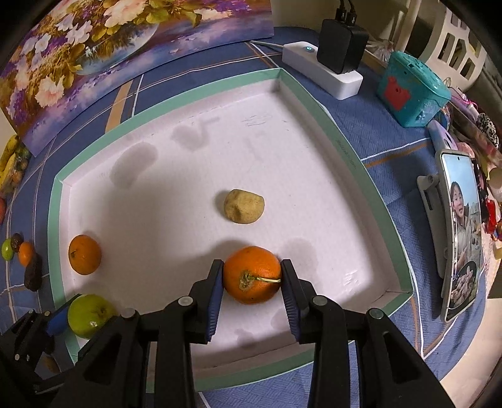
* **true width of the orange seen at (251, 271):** 3.3 cm
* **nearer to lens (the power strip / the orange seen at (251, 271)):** the orange
